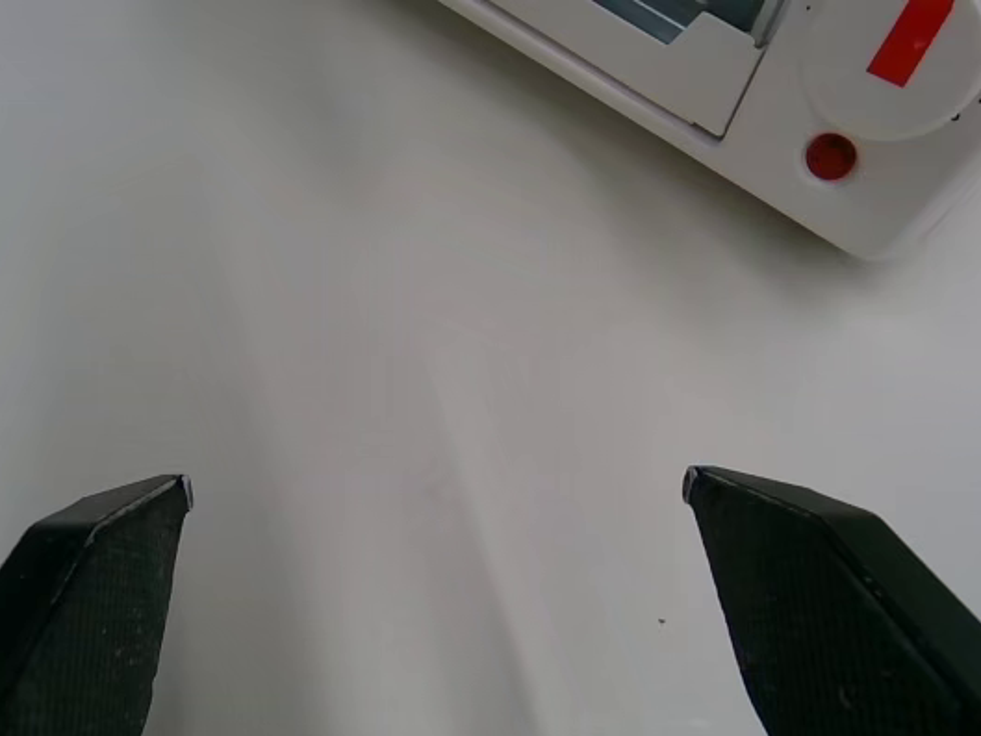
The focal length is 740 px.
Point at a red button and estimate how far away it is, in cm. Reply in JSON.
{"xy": [831, 156], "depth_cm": 17.9}
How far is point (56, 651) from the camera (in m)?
0.063
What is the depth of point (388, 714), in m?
0.164
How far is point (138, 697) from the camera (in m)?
0.081
